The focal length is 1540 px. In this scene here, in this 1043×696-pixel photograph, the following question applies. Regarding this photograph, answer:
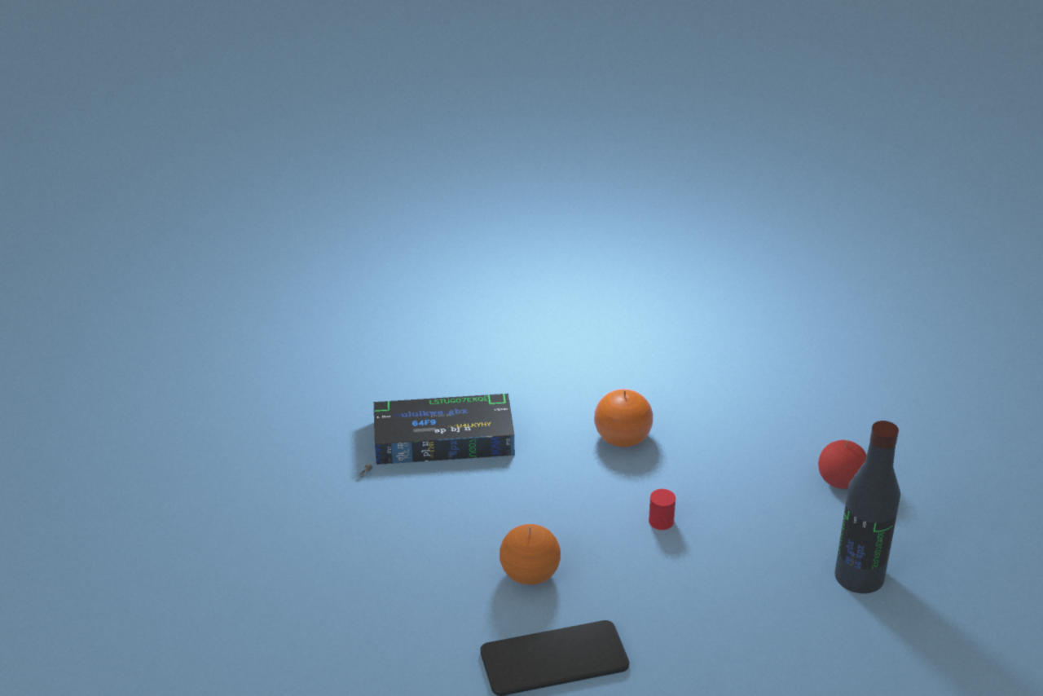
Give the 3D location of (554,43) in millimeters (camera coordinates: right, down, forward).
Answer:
(66, -608, 3075)

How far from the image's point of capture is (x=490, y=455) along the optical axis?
2.05m

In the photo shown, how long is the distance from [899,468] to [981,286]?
1.560 feet

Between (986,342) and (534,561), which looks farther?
(986,342)

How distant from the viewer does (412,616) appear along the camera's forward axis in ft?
5.97

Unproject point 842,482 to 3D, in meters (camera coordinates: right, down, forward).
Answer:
(0.411, 0.173, 1.969)

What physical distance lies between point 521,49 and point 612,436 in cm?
125.0

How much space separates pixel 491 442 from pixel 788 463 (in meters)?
0.39

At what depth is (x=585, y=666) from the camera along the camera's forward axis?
174.6cm

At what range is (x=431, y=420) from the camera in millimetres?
2060

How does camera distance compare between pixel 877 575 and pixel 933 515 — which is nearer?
pixel 877 575

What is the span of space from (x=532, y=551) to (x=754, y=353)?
57.8cm

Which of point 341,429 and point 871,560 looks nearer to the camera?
point 871,560

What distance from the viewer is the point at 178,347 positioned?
2.25m

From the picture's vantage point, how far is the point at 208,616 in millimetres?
1822

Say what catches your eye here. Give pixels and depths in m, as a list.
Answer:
- bottle (869, 515): 1.774 m
- box (443, 429): 2.045 m

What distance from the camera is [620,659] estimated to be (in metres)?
1.75

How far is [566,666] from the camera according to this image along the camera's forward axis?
1.75 m
